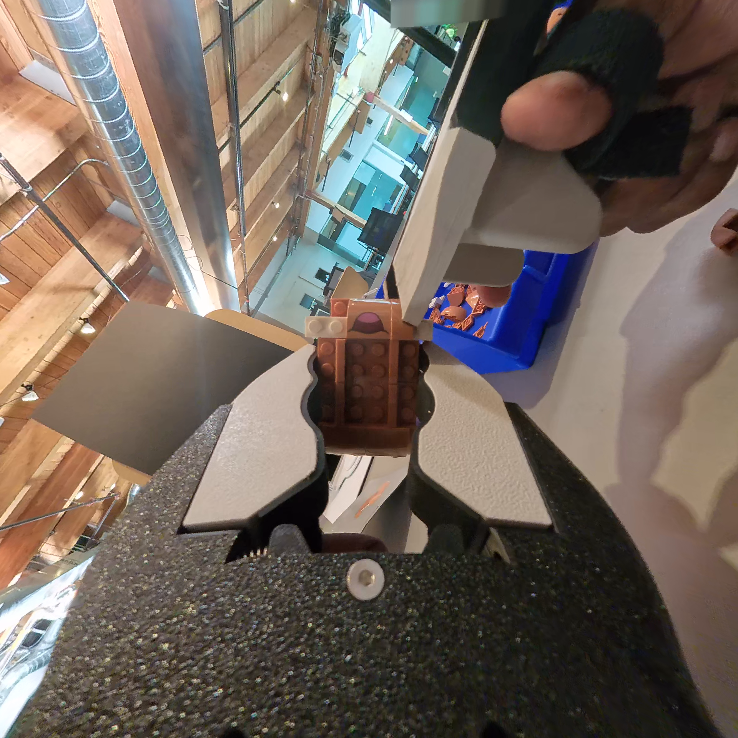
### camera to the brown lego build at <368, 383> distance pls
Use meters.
Around 0.12 metres

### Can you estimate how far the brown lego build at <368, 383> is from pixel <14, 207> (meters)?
Around 3.69 metres

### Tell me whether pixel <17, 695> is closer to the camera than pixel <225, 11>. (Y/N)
N

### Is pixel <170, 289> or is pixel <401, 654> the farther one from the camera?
Pixel <170, 289>

